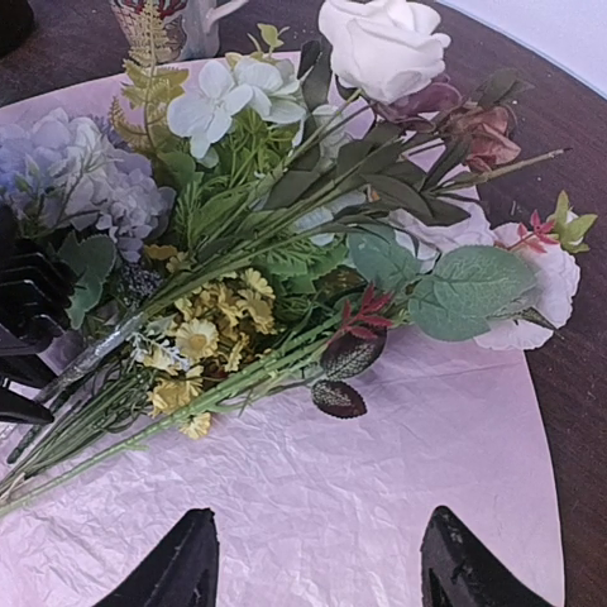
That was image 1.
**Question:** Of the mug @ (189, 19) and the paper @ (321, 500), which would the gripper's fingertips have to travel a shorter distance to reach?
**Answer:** The paper.

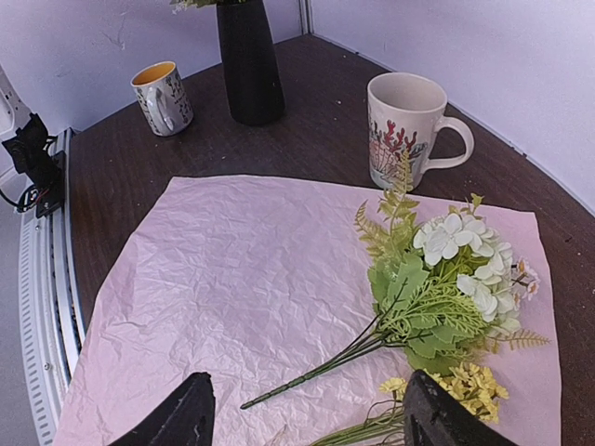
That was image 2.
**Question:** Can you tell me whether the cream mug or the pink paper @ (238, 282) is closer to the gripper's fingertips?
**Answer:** The pink paper.

